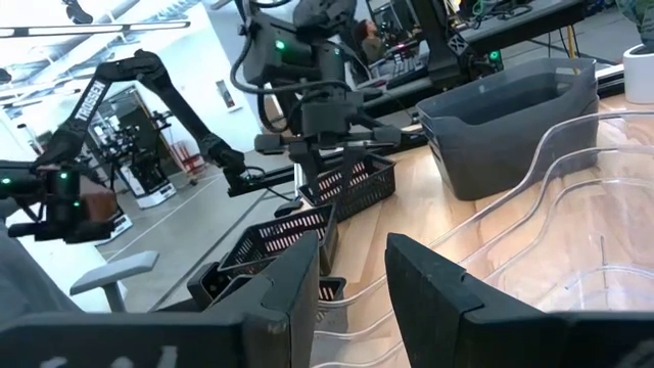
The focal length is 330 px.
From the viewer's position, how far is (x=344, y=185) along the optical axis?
461mm

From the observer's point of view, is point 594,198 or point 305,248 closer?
point 305,248

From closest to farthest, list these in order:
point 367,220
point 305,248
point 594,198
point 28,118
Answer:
point 305,248
point 594,198
point 367,220
point 28,118

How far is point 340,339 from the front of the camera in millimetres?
325

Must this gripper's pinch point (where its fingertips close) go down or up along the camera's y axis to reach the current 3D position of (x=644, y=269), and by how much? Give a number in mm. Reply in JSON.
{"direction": "down", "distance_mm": 52}

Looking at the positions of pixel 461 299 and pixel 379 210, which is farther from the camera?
pixel 379 210

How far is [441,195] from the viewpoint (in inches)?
20.17

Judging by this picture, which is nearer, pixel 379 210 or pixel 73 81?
pixel 379 210

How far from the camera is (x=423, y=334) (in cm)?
7.7

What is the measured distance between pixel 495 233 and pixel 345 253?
0.193 meters

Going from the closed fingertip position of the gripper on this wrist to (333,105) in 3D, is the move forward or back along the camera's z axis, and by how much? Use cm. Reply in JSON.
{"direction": "forward", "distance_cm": 27.2}

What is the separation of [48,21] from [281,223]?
470.3cm

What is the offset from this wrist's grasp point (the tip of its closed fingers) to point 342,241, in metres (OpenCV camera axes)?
(0.016, 0.066, 0.390)

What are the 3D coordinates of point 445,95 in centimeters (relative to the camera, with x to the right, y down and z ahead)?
(19.5, -14.6, 53.3)

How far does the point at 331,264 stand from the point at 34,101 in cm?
490.6

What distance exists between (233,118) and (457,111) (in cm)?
461.1

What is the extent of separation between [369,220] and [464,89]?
261 millimetres

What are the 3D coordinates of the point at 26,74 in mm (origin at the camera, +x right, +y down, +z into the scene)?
(-3491, -1302, 3805)

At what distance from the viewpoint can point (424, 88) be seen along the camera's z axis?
36.91 inches

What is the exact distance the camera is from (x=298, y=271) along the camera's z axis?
75 mm

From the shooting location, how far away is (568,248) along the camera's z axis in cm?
32.1

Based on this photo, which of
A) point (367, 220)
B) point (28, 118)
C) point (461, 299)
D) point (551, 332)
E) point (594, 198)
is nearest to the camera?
point (551, 332)

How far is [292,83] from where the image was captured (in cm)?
41.3

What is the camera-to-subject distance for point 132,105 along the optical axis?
404.7 cm

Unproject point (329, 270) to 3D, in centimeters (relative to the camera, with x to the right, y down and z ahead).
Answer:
(0.6, 11.1, 43.3)

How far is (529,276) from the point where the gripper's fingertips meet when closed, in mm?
279

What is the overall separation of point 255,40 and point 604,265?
1.396 ft
